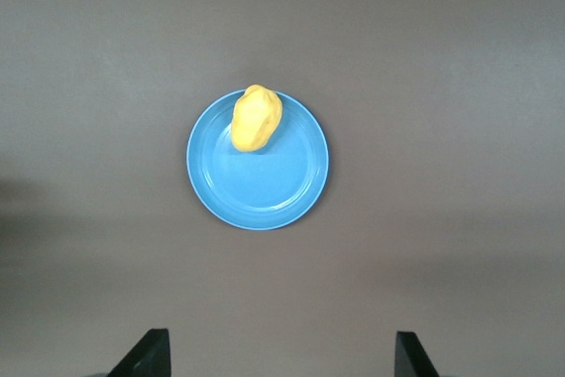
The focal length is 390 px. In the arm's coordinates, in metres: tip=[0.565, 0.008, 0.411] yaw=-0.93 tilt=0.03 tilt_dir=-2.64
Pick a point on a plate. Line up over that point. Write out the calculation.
Plate: at (262, 188)
Where the gripper would land: (302, 201)
Offset right in the picture: about -0.059 m
Offset up in the picture: about 0.018 m
Picture right, in the arm's axes = (cos(yaw), sin(yaw)) = (cos(-0.93), sin(-0.93)) = (0.598, -0.802)
Picture up, in the arm's axes = (-sin(yaw), cos(yaw)) = (0.802, 0.598)
Move = offset right * picture right + offset up * picture up = -0.059 * (0.598, -0.802) + 0.018 * (0.802, 0.598) = (-0.021, 0.058) m
Target = tip + move = (0.565, 0.008) + (-0.021, 0.058) = (0.544, 0.066) m
Distance to move = sqrt((-0.021)^2 + 0.058^2) = 0.062 m
Lined up before the move (within 0.02 m)? 0.062 >= 0.02, so no
